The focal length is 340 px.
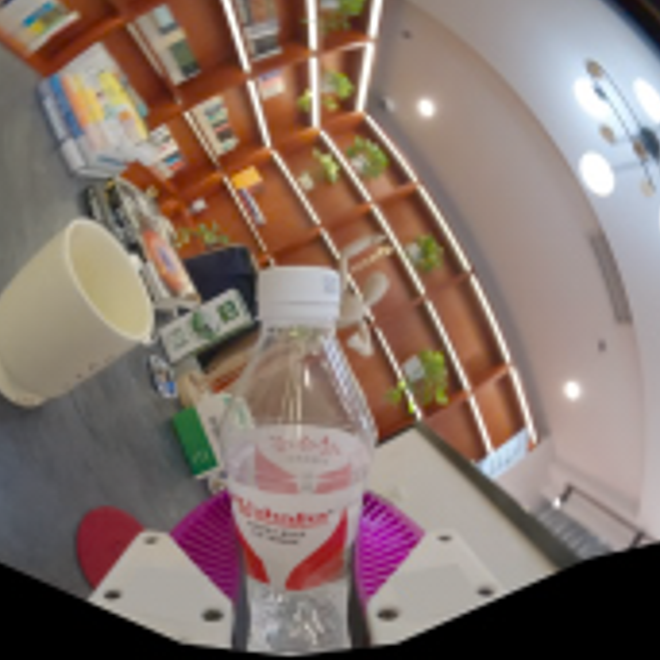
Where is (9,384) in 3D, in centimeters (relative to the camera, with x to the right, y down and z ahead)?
(-20.2, 3.1, 13.7)

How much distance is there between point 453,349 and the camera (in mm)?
2417

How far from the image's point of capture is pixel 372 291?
1.524 ft

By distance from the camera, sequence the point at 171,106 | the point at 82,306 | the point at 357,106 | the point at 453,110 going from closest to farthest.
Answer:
the point at 82,306, the point at 171,106, the point at 453,110, the point at 357,106

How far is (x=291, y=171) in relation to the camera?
2.429 meters

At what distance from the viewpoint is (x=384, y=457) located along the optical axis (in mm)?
1227

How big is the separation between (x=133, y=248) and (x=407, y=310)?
224.7cm

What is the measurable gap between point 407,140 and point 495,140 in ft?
3.190

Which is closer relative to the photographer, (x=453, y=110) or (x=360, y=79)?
(x=453, y=110)

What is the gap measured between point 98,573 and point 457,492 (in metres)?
0.849

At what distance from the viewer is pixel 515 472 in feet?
7.656

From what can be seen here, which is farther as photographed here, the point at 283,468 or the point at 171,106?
the point at 171,106

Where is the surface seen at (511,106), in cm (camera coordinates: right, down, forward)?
(101.0, -119.7, 126.8)

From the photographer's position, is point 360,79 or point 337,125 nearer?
point 360,79

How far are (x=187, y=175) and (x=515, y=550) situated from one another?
294.0cm

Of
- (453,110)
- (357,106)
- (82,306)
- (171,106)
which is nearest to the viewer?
(82,306)

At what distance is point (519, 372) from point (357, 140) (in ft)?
7.370

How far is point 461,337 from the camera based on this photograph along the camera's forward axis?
2.533 meters

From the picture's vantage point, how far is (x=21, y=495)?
0.380ft

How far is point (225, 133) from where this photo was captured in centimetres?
205.2

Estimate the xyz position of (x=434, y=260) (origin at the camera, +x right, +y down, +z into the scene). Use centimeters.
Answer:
(77.2, -51.2, 236.8)

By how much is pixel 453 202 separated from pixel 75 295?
8.800ft

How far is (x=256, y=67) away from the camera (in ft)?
4.869
